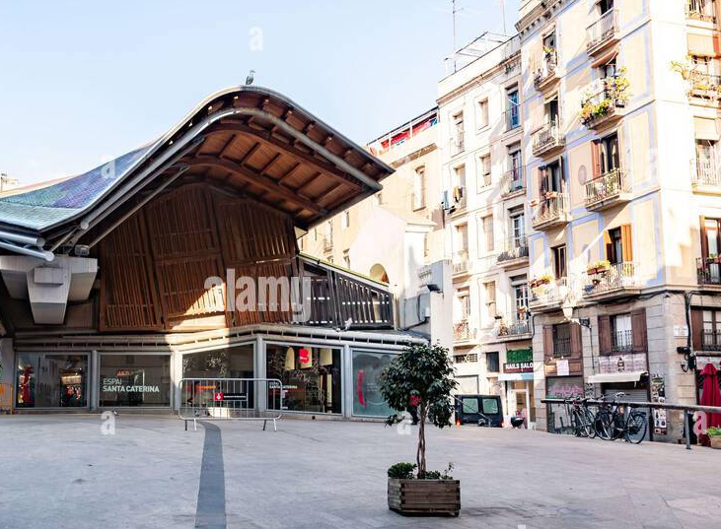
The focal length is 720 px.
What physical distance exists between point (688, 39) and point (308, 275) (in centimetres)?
1820

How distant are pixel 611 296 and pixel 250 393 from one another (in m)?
15.7

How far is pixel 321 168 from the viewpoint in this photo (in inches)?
1031

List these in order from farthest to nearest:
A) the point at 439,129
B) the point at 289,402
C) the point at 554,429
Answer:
1. the point at 439,129
2. the point at 554,429
3. the point at 289,402

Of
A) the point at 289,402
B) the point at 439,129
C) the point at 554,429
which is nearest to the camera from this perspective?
the point at 289,402

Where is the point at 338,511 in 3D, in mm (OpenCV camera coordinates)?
(-282, 3240, 9150)

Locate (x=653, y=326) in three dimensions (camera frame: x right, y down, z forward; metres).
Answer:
(11.40, 2.58, 30.16)

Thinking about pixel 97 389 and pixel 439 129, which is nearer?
pixel 97 389

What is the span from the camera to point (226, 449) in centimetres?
1451

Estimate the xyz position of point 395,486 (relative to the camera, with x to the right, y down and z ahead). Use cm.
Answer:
(45, 294, 937)

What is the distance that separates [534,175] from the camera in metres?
39.1

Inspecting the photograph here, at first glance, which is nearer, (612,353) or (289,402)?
(289,402)

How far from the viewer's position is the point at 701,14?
108 ft

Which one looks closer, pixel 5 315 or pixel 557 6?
pixel 5 315

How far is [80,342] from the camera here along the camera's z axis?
29.3 m

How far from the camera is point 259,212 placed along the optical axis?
30.7 m

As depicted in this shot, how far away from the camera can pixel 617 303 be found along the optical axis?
3213 centimetres

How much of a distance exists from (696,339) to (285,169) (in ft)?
57.0

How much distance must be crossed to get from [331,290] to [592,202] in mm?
11936

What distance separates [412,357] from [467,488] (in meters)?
2.94

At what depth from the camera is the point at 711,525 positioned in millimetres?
9779

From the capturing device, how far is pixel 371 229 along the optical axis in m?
45.2

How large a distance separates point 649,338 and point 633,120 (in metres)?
9.11
